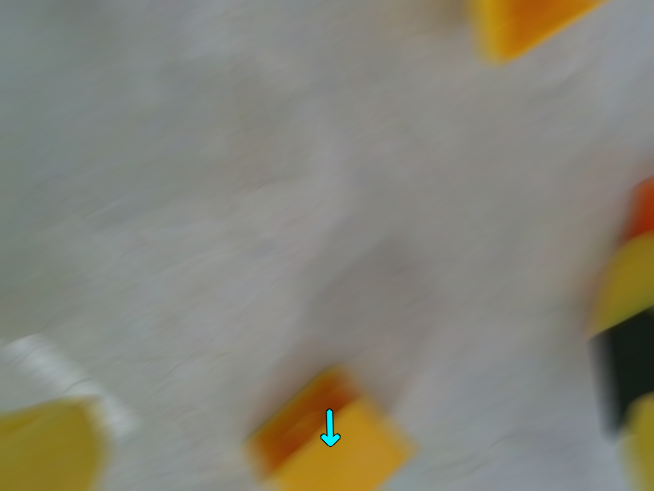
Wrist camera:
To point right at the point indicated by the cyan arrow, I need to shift 0.8 cm to the left and 4.0 cm down.
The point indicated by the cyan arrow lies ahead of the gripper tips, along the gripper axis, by 3.1 cm.
